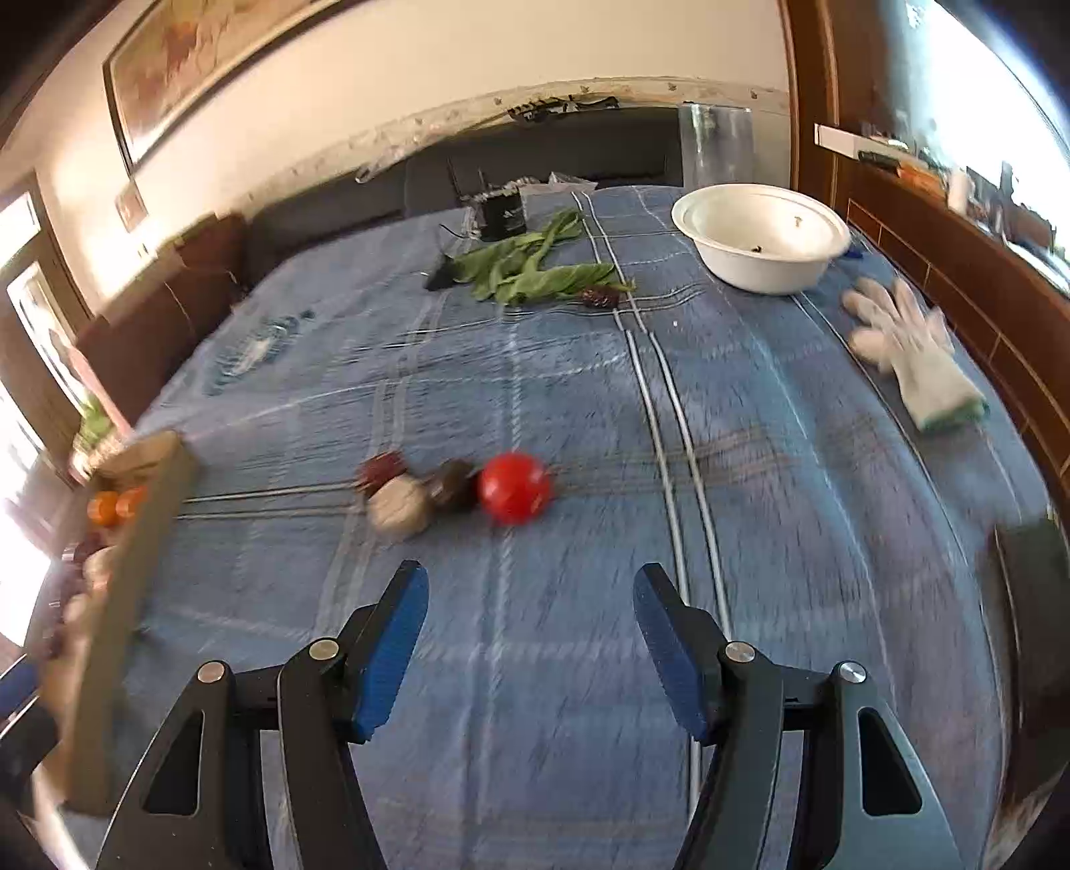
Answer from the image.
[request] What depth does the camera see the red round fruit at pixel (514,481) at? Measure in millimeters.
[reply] 168 mm
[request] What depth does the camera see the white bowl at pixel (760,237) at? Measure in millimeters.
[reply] 288 mm
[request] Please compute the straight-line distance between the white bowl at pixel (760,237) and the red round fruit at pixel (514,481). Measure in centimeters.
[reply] 32.5 cm
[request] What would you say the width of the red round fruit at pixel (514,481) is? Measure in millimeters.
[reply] 30 mm
